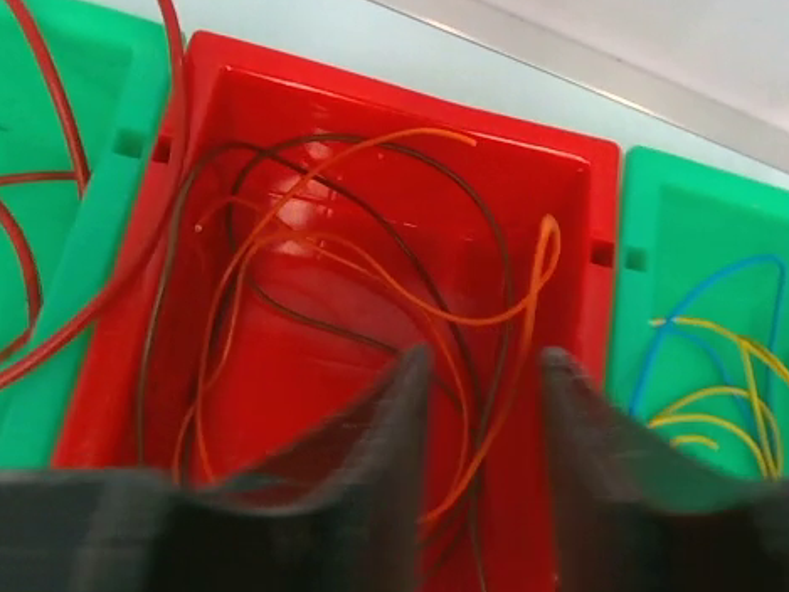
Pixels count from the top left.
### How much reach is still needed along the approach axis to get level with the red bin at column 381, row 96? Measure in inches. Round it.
Roughly 3 in.

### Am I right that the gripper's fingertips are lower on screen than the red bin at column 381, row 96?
Yes.

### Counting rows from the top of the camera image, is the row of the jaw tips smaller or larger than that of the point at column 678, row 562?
The row number is smaller for the jaw tips.

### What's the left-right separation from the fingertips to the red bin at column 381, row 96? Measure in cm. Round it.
Should be 3 cm to the left.

